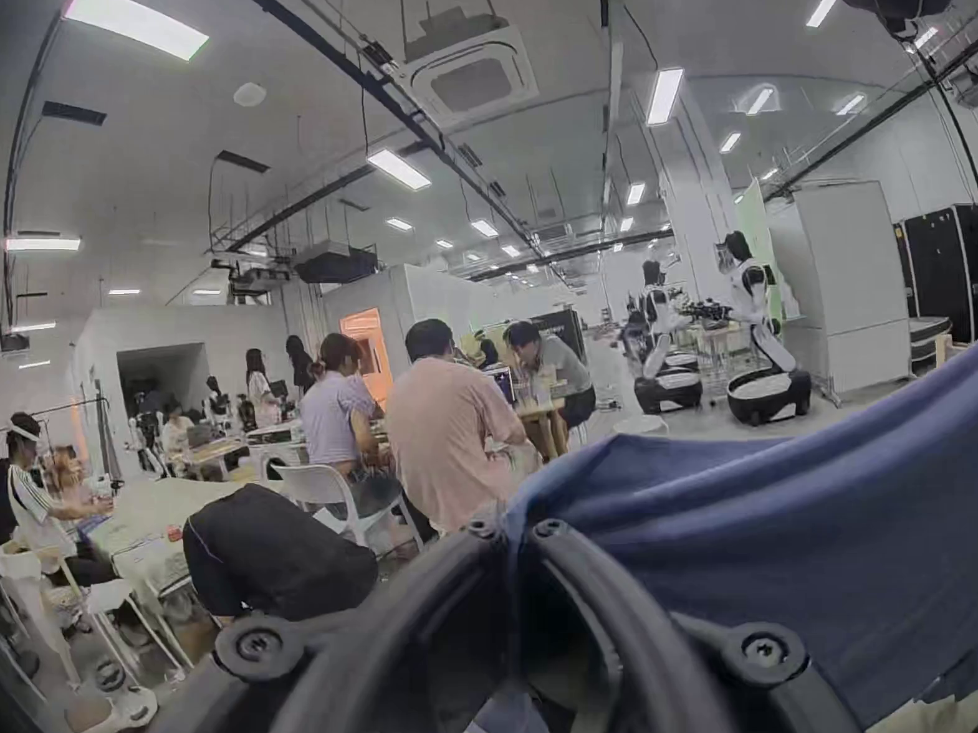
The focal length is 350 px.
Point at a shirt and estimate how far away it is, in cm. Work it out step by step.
Position in the image: (443, 408)
Edges: (396, 469), (507, 403)
Apparent size = sqrt((507 - 396)**2 + (469 - 403)**2) = 129 px
Real size ~ 49.1 cm
Distance = focal length * real size / apparent size = 350 * 49.1 / 129 = 133.2 cm
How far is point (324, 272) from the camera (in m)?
6.18
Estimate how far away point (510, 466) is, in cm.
138.1
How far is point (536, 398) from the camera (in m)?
1.77
